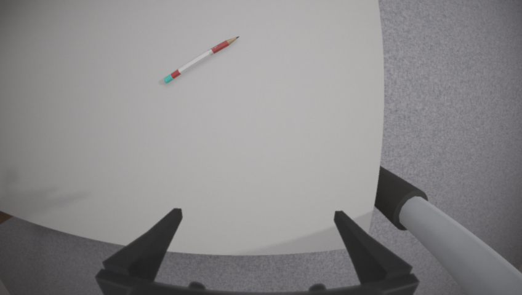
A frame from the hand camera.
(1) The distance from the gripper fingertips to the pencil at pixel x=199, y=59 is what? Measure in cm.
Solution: roughly 27.4 centimetres
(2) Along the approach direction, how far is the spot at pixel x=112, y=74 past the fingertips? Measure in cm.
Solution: roughly 23.5 centimetres
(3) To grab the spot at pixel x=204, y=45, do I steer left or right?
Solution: left
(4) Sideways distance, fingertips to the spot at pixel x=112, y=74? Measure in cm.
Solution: 25.5 centimetres left
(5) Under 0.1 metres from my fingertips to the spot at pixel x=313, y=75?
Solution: no
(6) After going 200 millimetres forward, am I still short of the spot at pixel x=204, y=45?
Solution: yes
